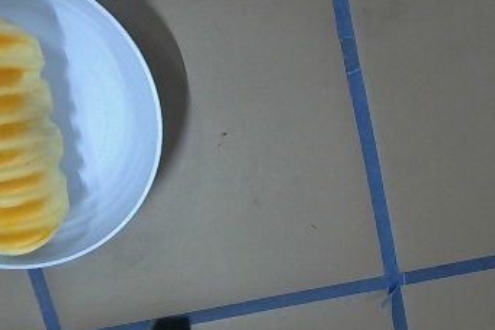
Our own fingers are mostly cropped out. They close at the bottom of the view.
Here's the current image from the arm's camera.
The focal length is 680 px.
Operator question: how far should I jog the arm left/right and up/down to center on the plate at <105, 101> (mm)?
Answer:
left: 169 millimetres, up: 16 millimetres
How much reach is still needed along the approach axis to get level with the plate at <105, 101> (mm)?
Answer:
about 288 millimetres
